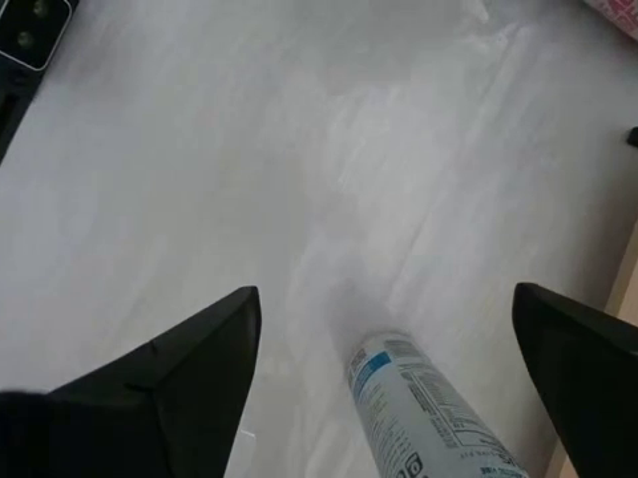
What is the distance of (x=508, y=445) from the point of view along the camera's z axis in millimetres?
325

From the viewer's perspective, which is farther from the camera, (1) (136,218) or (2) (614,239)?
(2) (614,239)

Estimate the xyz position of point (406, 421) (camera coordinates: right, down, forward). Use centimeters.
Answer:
(4.1, 8.6, 20.2)

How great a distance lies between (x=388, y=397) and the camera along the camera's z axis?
228 millimetres

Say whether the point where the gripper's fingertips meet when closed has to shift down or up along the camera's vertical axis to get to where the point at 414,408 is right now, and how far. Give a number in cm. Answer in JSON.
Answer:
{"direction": "down", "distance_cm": 6.5}

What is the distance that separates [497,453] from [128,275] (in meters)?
0.233

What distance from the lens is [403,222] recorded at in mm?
295

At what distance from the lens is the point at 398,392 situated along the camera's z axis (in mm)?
227

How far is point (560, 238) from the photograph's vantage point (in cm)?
30.8

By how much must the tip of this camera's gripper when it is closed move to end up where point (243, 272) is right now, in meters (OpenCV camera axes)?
(-0.066, 0.004, 0.182)

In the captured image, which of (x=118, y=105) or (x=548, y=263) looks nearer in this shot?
(x=118, y=105)

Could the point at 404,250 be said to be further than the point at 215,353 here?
Yes

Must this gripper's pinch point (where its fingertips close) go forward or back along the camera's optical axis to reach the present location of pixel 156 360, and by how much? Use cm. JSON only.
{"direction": "back", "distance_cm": 4.0}

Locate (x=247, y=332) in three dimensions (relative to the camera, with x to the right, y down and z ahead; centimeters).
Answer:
(-1.5, 2.0, 9.6)

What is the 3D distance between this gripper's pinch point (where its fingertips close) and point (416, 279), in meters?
0.200

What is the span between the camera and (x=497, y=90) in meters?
0.289

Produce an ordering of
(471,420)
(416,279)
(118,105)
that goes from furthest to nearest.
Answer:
(416,279)
(118,105)
(471,420)

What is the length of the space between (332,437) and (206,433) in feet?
0.853

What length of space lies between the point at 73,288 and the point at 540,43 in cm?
35.0

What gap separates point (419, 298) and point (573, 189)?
13.8 cm

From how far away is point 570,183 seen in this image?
0.994ft

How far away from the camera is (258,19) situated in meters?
0.270

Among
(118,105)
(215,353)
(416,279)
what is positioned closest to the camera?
(215,353)

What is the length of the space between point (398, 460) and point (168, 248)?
0.186 meters

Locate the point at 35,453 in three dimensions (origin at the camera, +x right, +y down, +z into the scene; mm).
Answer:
(-26, 19, 40)

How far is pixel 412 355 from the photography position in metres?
0.271

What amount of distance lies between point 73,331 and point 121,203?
0.290ft
